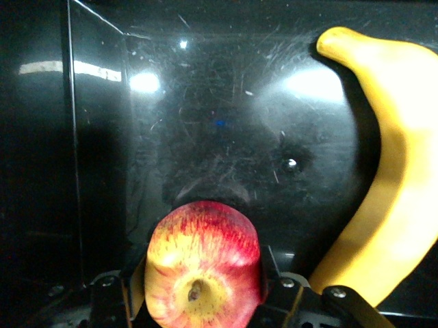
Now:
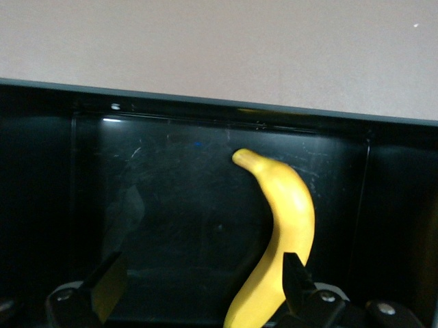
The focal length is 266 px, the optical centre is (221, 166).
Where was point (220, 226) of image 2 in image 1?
[292, 162]
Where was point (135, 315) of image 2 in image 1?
hidden
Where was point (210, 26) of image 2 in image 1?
out of view
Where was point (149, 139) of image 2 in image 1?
[182, 22]
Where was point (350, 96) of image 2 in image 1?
out of view
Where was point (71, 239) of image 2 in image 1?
[75, 183]
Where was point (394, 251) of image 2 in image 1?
out of view
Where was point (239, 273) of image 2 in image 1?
[321, 234]
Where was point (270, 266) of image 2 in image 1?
[386, 219]
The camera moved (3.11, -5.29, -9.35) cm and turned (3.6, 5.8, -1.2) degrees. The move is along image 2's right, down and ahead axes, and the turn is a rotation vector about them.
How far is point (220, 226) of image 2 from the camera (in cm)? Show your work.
In image 1: (292, 162)
Lens distortion: small
Without the rotation = (292, 162) rotated by (-3.6, -5.8, 1.2) degrees = (264, 180)
Parallax in y = 180 − 226 = -46 px
Pixels from centre = 180 − 166 = 14 px
Depth = (focal length × move down − pixels from centre × move ahead) ÷ parallax = (266 × (-5.29) − 14 × (-9.35)) ÷ (-46) = (-1407.14 − (-130.9)) ÷ (-46) = -1276.24 ÷ (-46) = 27.7 cm
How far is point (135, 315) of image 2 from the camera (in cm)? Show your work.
In image 1: hidden, so can't triangulate
Depth ≈ 27.9 cm
